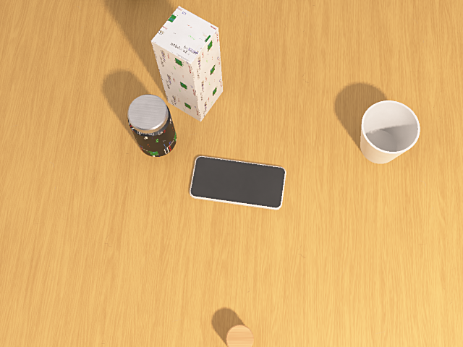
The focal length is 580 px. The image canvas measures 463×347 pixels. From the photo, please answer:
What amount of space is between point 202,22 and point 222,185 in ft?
0.871

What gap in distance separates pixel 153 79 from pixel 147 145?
158mm

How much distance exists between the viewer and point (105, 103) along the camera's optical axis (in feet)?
3.317

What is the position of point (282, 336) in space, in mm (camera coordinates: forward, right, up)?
(878, 77, -246)

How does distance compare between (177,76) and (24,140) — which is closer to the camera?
(177,76)

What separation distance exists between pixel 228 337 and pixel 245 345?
0.027 metres

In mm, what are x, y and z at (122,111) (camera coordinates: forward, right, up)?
(1005, -188, 107)

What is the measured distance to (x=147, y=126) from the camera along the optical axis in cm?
87.1

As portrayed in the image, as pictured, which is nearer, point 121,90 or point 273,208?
point 273,208

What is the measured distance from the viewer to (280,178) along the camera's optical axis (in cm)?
95.1

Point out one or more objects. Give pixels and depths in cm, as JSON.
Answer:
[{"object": "cup", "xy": [388, 131], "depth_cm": 97.5}, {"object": "box", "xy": [189, 62], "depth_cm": 80.9}]

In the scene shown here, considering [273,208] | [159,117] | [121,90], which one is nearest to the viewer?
[159,117]

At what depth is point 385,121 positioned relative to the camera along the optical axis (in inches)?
37.63

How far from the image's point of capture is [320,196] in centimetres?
94.8

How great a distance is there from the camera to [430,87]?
1.009 meters

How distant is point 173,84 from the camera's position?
920mm

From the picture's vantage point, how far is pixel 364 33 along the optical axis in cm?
104.6

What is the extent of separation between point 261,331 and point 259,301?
1.74 inches
